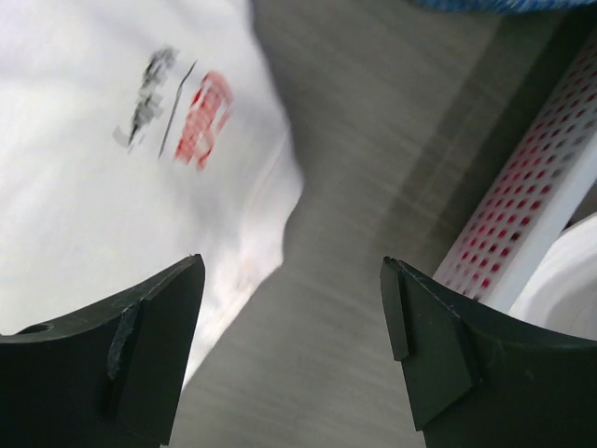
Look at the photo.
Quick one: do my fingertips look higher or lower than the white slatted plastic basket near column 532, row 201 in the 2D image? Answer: lower
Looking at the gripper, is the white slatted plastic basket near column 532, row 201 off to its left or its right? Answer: right
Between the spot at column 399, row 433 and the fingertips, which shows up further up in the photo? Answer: the fingertips
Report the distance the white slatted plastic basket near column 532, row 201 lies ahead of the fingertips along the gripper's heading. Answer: 6.2 cm
